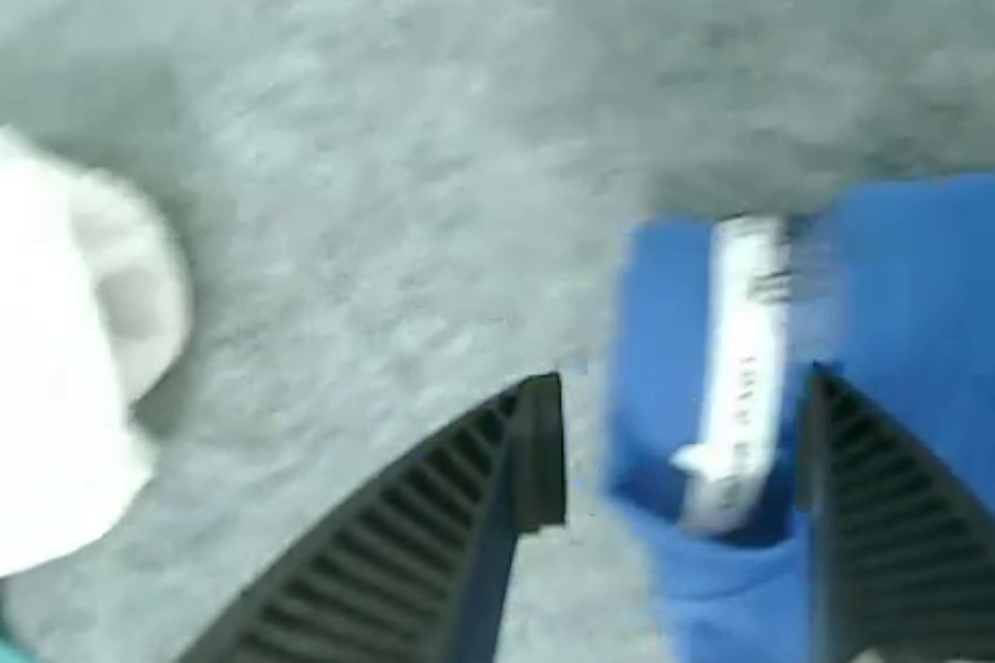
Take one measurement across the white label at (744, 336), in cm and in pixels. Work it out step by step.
Physical size ≈ 5.4 cm
Edges: (710, 534), (765, 218)
Size in the image = √((765 − 710)² + (534 − 218)²) = 321 px
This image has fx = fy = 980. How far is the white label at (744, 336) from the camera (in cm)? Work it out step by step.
Depth = focal length × physical size ÷ size in the image = 980 × 5.4 ÷ 321 = 16.5 cm
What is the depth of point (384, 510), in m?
0.10
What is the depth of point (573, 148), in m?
0.18
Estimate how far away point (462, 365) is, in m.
0.19
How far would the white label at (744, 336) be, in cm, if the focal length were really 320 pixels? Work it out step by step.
Depth = focal length × physical size ÷ size in the image = 320 × 5.4 ÷ 321 = 5.4 cm
